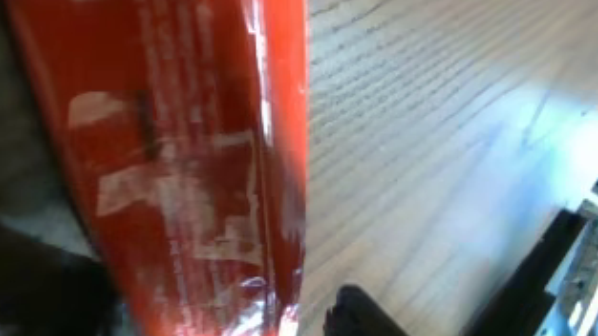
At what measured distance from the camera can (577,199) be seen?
0.622 meters

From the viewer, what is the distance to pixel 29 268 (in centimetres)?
7.9

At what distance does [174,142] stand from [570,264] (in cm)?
49.9

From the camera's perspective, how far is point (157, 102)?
0.070m

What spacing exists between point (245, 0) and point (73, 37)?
0.75 inches

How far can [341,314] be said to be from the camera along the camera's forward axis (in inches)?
3.49

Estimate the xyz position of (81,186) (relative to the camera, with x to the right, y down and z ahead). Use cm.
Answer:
(-2.7, 0.2, 7.3)

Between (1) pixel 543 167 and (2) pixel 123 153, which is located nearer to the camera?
(2) pixel 123 153

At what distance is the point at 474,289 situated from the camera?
1.192 ft

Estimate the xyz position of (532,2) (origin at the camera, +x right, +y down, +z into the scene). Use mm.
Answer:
(79, -57, 219)

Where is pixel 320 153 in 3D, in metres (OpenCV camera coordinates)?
(0.004, -0.003, 0.134)

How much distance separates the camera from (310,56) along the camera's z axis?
0.114 m

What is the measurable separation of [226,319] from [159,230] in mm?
23

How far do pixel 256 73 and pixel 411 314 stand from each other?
0.210 meters

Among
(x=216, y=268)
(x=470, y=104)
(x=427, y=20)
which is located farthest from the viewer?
(x=470, y=104)

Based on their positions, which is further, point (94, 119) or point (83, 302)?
point (83, 302)

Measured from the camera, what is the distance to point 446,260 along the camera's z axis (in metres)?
0.274

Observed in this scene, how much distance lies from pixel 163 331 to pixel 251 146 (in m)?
0.032

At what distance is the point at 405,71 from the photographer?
15.4cm

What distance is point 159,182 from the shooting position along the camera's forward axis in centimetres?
7.6

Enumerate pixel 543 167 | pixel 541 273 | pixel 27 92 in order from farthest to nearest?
1. pixel 541 273
2. pixel 543 167
3. pixel 27 92

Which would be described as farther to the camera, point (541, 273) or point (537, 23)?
point (541, 273)
